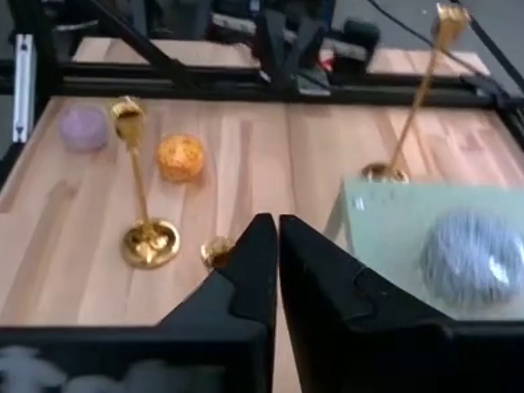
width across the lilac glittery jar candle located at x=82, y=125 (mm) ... 60
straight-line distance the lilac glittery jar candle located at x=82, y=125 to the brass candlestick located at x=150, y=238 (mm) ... 202
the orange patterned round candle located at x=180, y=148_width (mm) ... 58
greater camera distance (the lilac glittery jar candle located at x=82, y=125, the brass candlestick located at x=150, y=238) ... lilac glittery jar candle
